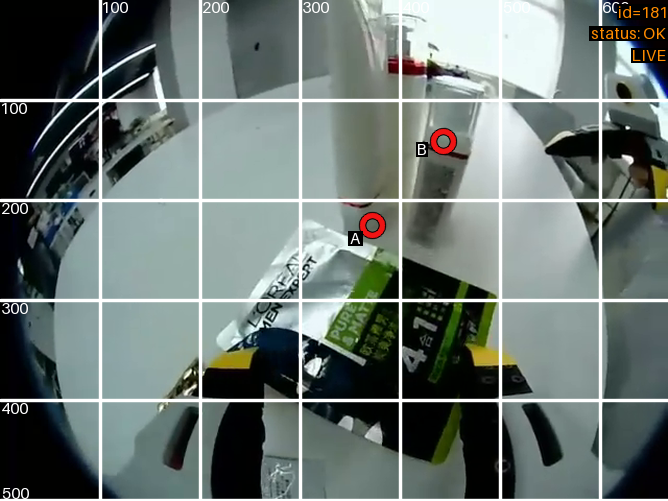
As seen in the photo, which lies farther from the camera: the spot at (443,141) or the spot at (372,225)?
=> spot at (372,225)
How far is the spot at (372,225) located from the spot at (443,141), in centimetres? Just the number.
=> 8.9
